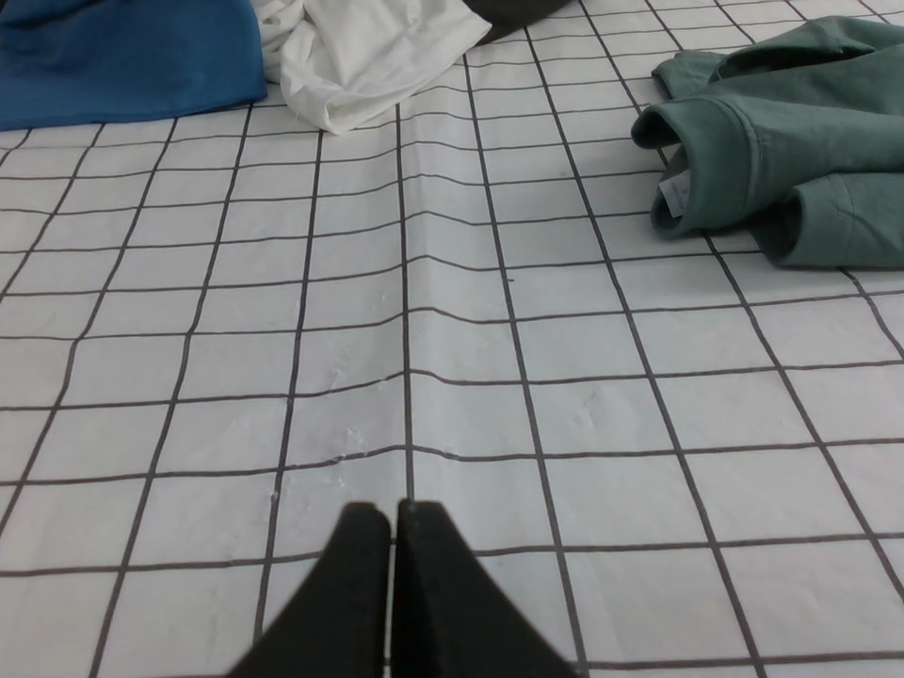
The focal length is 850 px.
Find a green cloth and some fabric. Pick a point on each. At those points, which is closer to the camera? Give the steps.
Green cloth: at (816, 121), depth ≈ 36.8 cm
Fabric: at (368, 48), depth ≈ 55.5 cm
Compare the depths: 36.8 < 55.5
Closer: green cloth
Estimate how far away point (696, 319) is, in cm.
35.1
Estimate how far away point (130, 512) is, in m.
0.296
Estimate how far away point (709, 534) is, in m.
0.269
